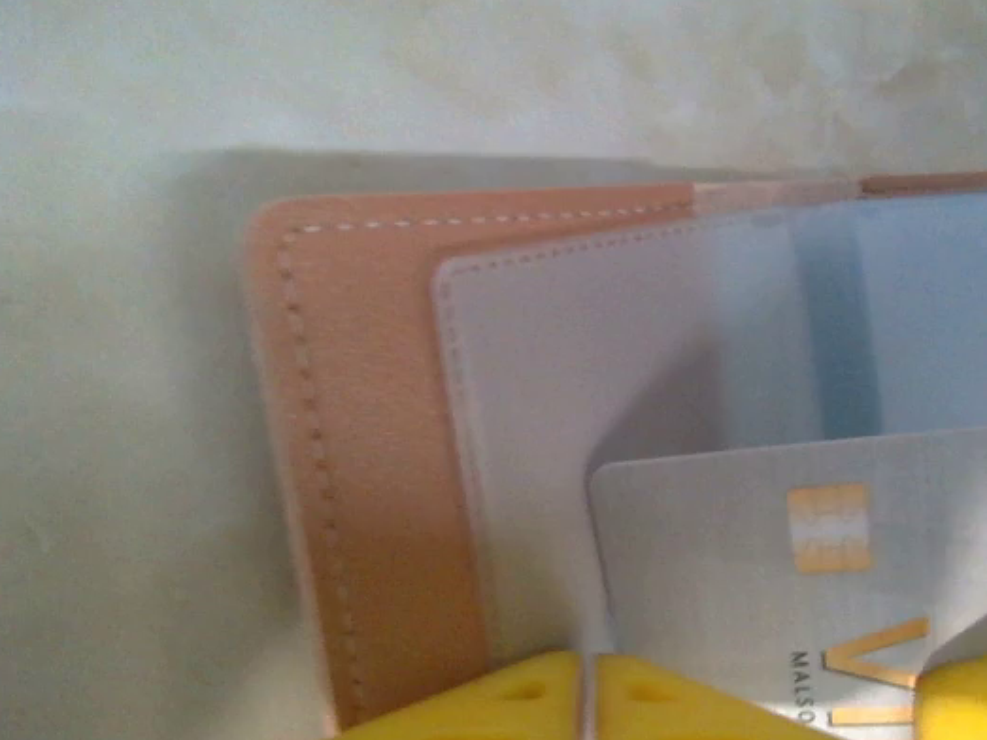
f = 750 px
Q1. Which way is the pale credit card located at (802,578) from the gripper, left or right?
Options: right | left
A1. right

